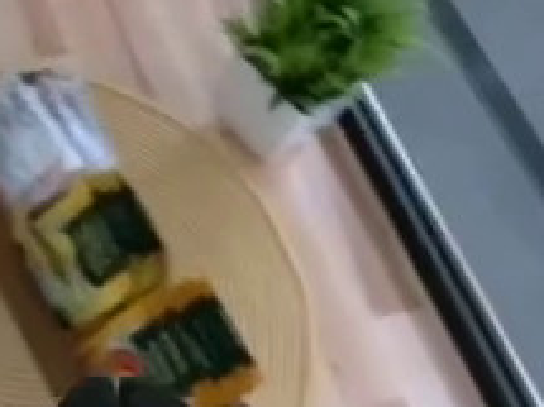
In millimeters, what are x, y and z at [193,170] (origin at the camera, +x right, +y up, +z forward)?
(-56, 23, 581)

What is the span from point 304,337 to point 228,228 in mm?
88

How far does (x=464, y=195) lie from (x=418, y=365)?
1.364 meters

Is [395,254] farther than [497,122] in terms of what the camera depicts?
No

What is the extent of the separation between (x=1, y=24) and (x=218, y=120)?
174 mm

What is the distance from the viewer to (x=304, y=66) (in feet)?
1.722

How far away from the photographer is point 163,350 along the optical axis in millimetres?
414

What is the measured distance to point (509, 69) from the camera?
2.163 m

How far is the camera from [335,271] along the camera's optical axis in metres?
0.581

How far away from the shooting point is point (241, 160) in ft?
1.979

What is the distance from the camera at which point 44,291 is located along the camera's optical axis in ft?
1.430

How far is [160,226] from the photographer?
54.5 centimetres

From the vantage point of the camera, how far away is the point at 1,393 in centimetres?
44.5

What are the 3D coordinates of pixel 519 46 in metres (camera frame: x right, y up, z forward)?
(0.565, 0.368, 2.222)

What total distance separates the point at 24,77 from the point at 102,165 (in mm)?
76

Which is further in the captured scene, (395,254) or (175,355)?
(395,254)

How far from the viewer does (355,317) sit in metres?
0.567

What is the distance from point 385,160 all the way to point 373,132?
0.079 feet

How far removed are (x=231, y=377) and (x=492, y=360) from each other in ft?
0.714

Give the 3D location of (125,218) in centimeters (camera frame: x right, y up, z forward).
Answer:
(-7.8, -0.8, 43.9)

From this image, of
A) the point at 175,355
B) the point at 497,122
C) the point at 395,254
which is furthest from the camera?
the point at 497,122

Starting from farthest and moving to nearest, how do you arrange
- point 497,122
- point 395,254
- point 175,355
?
point 497,122 → point 395,254 → point 175,355
